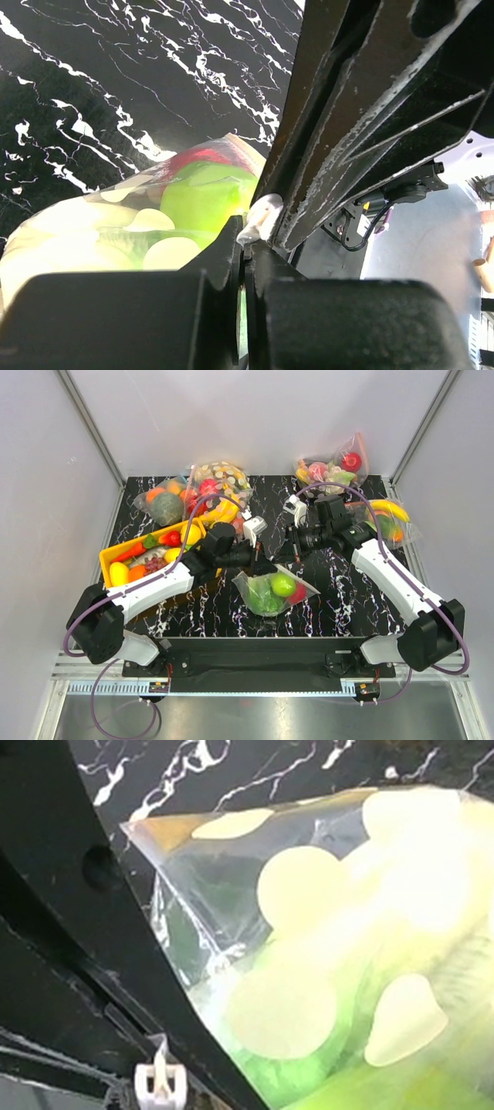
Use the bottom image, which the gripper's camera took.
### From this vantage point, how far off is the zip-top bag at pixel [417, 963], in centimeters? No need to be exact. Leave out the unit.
22

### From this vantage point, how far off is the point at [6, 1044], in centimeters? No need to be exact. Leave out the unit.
16

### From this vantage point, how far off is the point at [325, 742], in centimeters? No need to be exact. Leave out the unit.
39

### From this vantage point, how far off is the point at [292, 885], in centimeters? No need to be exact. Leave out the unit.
23

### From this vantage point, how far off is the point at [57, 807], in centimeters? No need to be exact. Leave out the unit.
12

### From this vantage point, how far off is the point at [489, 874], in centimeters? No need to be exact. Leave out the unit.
24

